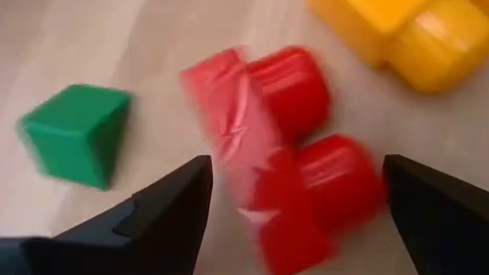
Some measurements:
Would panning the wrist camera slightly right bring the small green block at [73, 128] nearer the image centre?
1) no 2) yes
1
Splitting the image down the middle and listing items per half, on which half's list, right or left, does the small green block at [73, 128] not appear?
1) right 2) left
1
